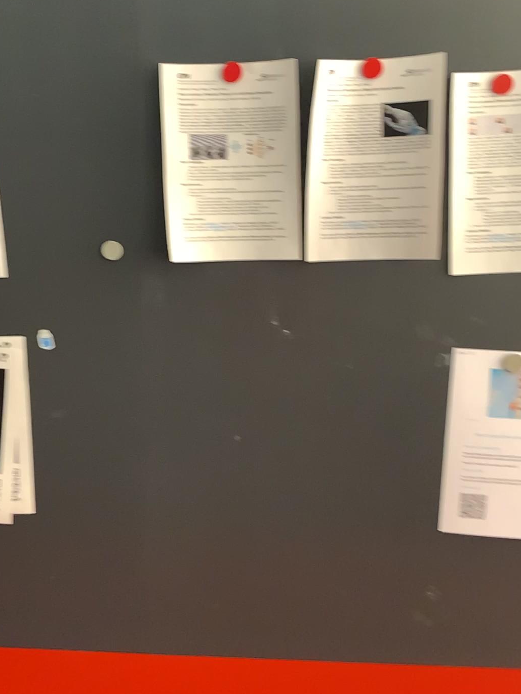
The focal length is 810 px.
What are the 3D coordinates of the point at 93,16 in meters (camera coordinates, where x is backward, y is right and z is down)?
(-1.19, -0.25, -0.50)

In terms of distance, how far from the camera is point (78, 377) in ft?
4.28

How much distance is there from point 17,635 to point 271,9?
110 centimetres

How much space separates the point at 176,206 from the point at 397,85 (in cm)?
38

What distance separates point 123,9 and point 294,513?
2.74 feet

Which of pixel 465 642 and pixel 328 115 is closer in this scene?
pixel 328 115

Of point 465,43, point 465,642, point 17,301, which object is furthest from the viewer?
point 465,642

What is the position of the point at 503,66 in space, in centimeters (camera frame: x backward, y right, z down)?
(-120, 36, -42)

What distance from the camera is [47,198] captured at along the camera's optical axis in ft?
4.10

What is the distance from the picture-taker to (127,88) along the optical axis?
121cm

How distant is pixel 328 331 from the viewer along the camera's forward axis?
1279mm

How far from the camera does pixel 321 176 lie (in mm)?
1211

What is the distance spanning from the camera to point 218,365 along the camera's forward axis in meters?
1.29

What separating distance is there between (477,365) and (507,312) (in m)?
0.09

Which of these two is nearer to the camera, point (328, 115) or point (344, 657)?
point (328, 115)

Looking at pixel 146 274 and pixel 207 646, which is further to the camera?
pixel 207 646

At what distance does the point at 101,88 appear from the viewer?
121cm

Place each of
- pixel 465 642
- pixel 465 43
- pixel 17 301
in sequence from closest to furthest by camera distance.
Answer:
1. pixel 465 43
2. pixel 17 301
3. pixel 465 642

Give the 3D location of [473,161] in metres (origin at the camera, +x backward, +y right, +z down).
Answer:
(-1.22, 0.32, -0.28)

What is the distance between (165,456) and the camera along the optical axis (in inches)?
52.1

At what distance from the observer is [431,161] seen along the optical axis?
46.8 inches

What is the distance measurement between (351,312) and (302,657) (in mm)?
579

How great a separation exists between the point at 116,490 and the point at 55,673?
0.30 metres
